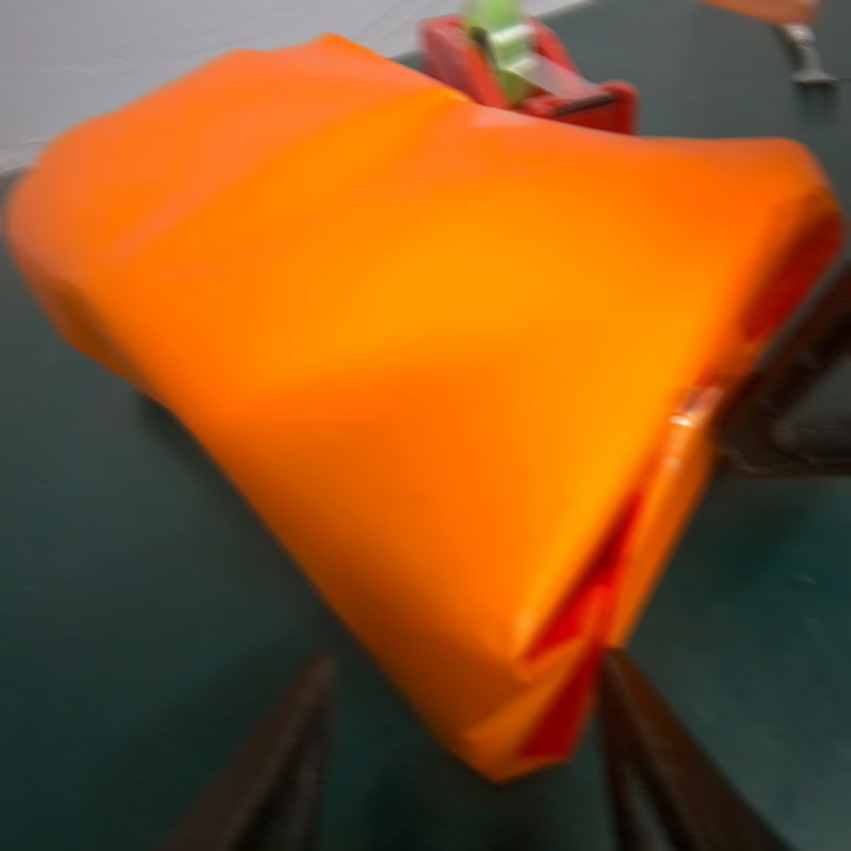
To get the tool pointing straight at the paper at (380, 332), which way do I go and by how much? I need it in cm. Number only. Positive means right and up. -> (-1.6, +5.8)
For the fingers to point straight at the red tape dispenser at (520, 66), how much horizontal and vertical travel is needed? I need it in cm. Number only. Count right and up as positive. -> (+3.0, +12.3)
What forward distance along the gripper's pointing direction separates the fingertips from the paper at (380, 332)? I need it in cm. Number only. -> 3.2
